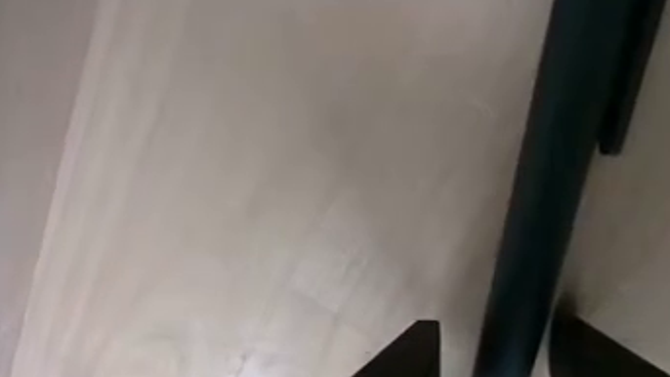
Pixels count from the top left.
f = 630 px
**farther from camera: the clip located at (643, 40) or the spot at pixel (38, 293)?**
spot at pixel (38, 293)

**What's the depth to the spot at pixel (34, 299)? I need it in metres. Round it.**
0.14

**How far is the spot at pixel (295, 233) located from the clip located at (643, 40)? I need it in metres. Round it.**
0.06

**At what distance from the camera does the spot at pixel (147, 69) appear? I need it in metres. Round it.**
0.11

